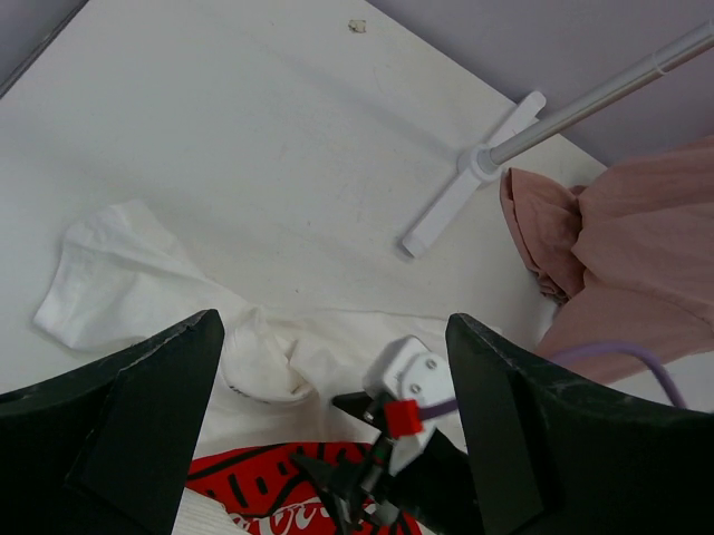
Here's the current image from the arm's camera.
what is distance of the point at (489, 464) to the camera
Measure in cm. Format: JSON
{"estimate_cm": 10.4}

Of the point at (113, 463) and the point at (235, 235), which is a longer way from the camera? Format: JSON
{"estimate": "point at (235, 235)"}

What is the range offset of the point at (310, 268) behind the point at (494, 357) in cm? Format: JSON
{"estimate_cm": 39.6}

How far away from the viewer does the point at (39, 498) sit in cm? Format: JSON
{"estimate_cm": 6.6}

So how far away from us is the point at (416, 56) in this picture in cm? Format: JSON
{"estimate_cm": 63.4}

What's the length of the vector from the point at (39, 498) to the point at (113, 463) in cm? Format: JSON
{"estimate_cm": 1.7}

